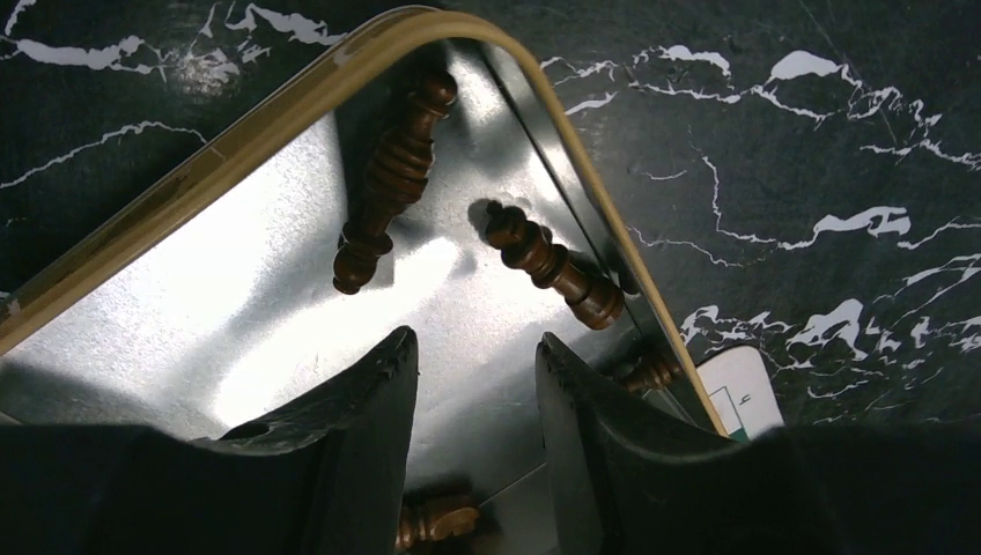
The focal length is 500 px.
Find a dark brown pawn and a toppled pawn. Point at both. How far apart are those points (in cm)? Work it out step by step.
Dark brown pawn: at (399, 162), depth ≈ 13.0 cm
Toppled pawn: at (441, 519), depth ≈ 21.1 cm
Gap across the image ≈ 13.2 cm
Depth gap = 21.1 − 13.0 = 8.1 cm
Straight-line distance = √(gap across the image² + depth gap²) = √(13.2² + 8.1²) = 15.5 cm
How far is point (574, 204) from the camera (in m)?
0.17
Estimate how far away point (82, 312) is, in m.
0.14
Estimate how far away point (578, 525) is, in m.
0.08
